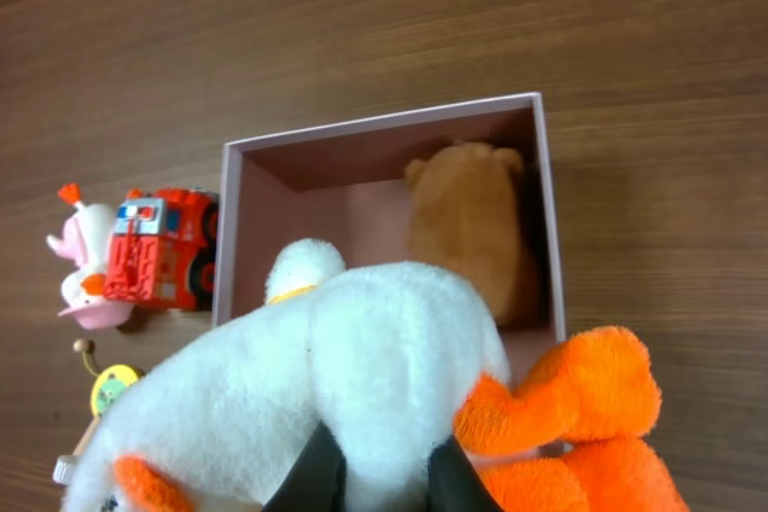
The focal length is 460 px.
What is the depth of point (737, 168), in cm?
28.6
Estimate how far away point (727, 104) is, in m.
0.295
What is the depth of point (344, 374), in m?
0.081
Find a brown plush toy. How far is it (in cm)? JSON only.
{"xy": [465, 239], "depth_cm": 24.1}
